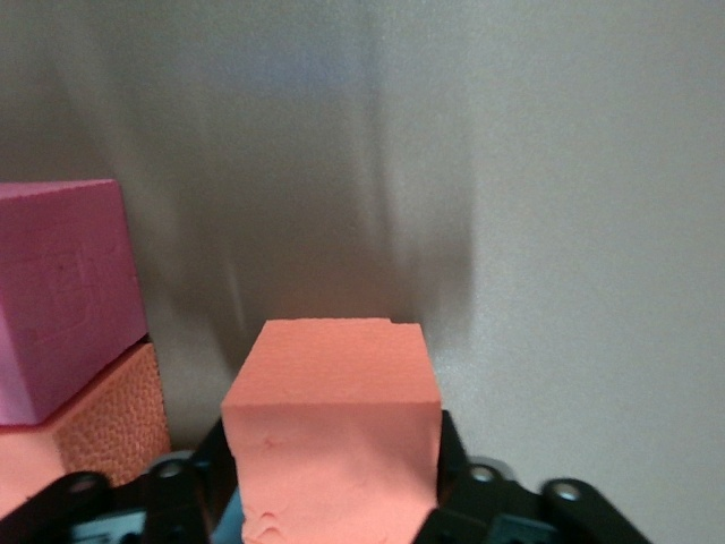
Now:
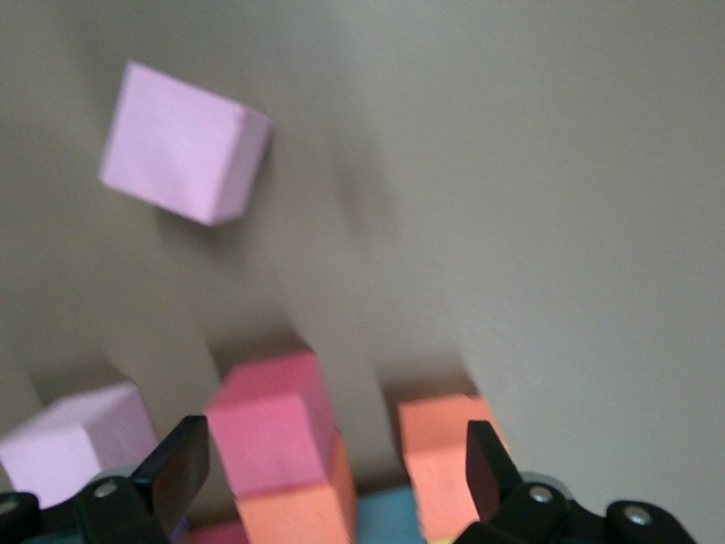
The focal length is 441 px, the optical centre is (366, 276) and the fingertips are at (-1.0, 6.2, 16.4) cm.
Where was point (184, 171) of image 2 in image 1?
out of view
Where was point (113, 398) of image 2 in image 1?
out of view
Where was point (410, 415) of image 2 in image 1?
[275, 335]
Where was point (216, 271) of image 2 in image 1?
out of view
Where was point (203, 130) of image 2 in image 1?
out of view
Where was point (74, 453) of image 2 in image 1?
out of view
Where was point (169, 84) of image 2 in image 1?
out of view
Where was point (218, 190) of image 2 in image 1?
out of view
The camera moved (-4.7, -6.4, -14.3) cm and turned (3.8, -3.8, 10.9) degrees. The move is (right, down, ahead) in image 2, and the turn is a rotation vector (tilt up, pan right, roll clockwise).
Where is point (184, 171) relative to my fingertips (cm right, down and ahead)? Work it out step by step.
Same point in image 1: out of view, so can't triangulate
Depth ≈ 22.5 cm
Right of the camera = (x - centre x) * depth / focal length = (184 - 366) * 22.5 / 441 = -9.3 cm
Down from the camera = (y - centre y) * depth / focal length = (171 - 276) * 22.5 / 441 = -5.4 cm
Offset = (right, down, depth) - fingertips = (-9.3, -5.4, 22.5) - (-1.0, 6.2, 16.4) = (-8.3, -11.6, 6.1) cm
Between the fingers? no
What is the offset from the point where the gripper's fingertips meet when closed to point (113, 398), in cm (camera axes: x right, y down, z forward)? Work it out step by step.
Same point in image 1: out of view, so can't triangulate
Depth ≈ 29.9 cm
Right of the camera = (x - centre x) * depth / focal length = (113 - 366) * 29.9 / 441 = -17.2 cm
Down from the camera = (y - centre y) * depth / focal length = (398 - 276) * 29.9 / 441 = 8.3 cm
Offset = (right, down, depth) - fingertips = (-17.2, 8.3, 29.9) - (-1.0, 6.2, 16.4) = (-16.2, 2.1, 13.5) cm
Between the fingers? no
